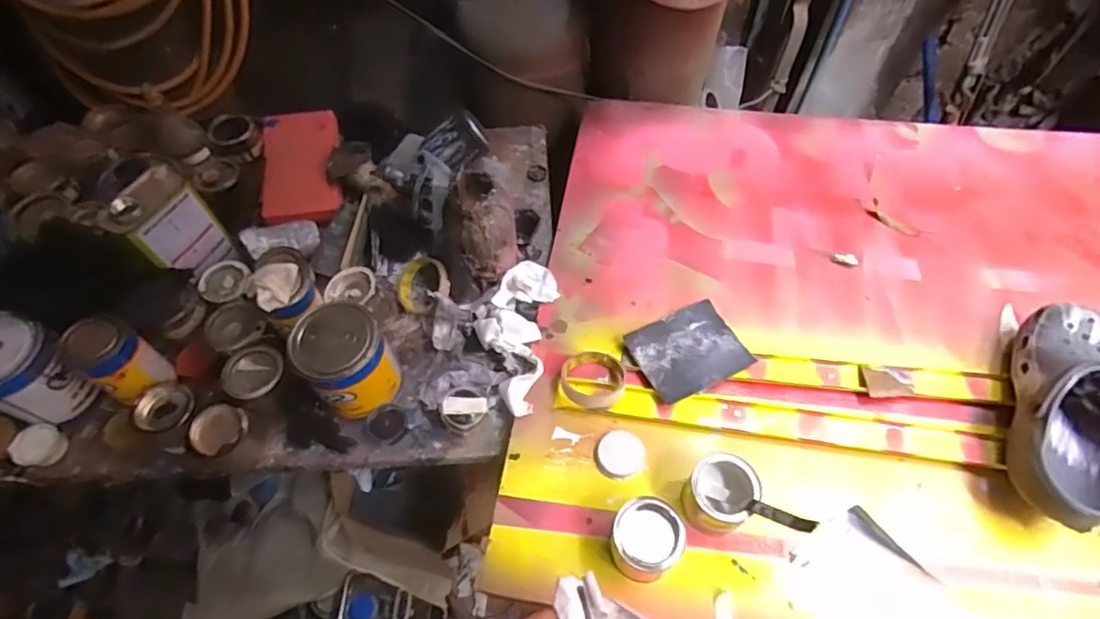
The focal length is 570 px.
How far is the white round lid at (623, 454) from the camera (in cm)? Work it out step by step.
Edges: (593, 454), (646, 454)
True span ≈ 6.5 cm
Span in pixels = 646 - 593 = 53 px
Distance from the camera = focal length × true span / span in pixels = 570 × 6.5 / 53 = 69.9 cm
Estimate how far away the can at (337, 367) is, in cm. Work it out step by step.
Edges: (314, 309), (377, 409)
True span ≈ 14.8 cm
Span in pixels = √((377 - 314)² + (409 - 309)²) = 118 px
Distance from the camera = focal length × true span / span in pixels = 570 × 14.8 / 118 = 71.5 cm
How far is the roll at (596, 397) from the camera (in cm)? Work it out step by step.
Edges: (558, 380), (625, 380)
True span ≈ 8.8 cm
Span in pixels = 625 - 558 = 67 px
Distance from the camera = focal length × true span / span in pixels = 570 × 8.8 / 67 = 74.9 cm
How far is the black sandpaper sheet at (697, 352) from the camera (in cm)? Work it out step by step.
Edges: (642, 375), (731, 330)
True span ≈ 13.4 cm
Span in pixels = √((731 - 642)² + (375 - 330)²) = 100 px
Distance from the camera = focal length × true span / span in pixels = 570 × 13.4 / 100 = 76.4 cm
